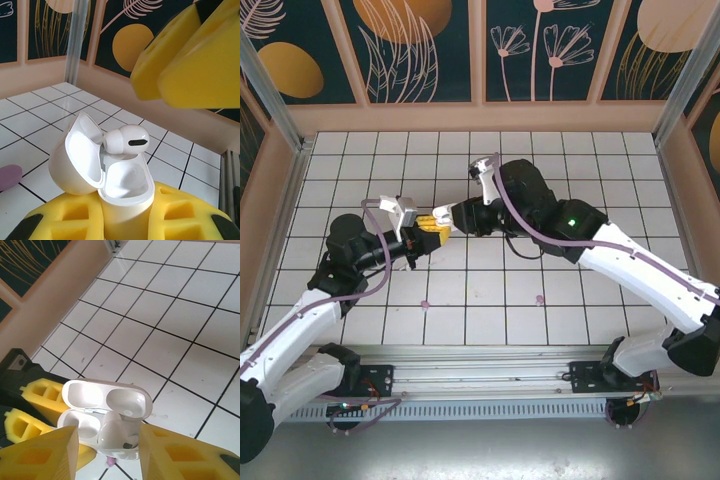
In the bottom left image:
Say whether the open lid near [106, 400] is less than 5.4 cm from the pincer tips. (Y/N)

Y.

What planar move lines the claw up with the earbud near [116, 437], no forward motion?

Right 0.5 cm and down 1.8 cm.

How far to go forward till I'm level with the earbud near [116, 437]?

~1.5 cm.

